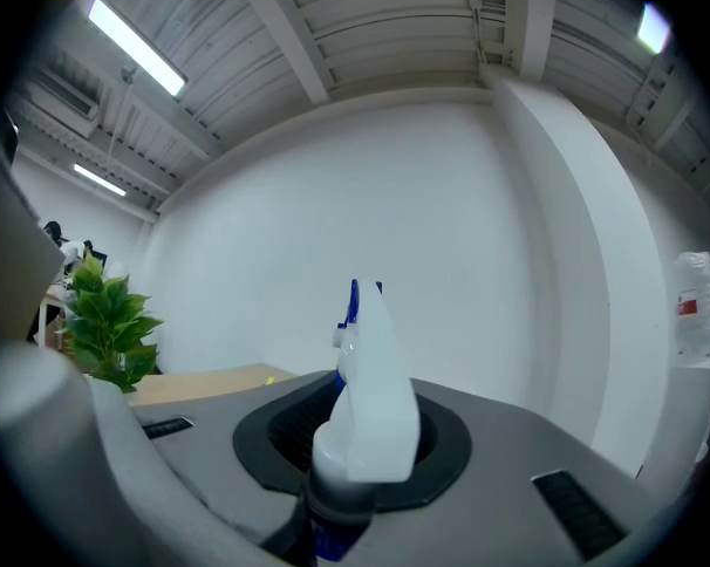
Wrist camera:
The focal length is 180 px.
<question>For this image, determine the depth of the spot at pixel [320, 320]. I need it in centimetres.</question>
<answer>Estimated at 79.9 centimetres.</answer>
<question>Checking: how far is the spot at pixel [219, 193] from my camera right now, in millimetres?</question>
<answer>The camera is 1444 millimetres from the spot at pixel [219, 193].</answer>
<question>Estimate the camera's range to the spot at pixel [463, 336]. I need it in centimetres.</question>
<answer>The depth is 57.0 centimetres.</answer>
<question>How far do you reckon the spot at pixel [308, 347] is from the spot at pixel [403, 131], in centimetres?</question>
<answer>The distance is about 128.4 centimetres.</answer>
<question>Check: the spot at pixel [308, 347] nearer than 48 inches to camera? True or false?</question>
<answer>true</answer>
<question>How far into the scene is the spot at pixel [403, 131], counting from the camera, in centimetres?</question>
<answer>About 81.4 centimetres.</answer>
